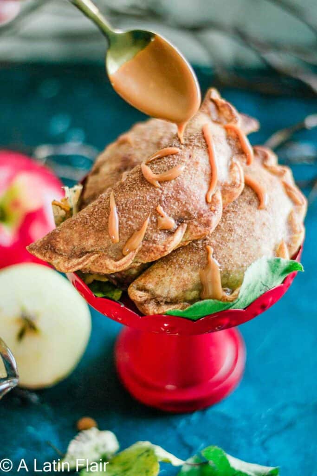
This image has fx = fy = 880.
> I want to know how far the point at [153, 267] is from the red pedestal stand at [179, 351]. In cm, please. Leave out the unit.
8.9
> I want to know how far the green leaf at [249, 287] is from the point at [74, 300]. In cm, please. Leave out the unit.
14.4
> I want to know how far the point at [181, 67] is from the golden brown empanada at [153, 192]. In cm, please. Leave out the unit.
7.9
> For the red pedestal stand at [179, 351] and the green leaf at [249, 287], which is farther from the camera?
red pedestal stand
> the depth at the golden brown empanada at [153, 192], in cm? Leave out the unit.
48.3
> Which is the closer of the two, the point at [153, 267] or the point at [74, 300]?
point at [153, 267]
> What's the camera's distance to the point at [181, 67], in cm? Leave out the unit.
50.7
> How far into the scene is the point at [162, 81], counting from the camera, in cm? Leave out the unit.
51.4
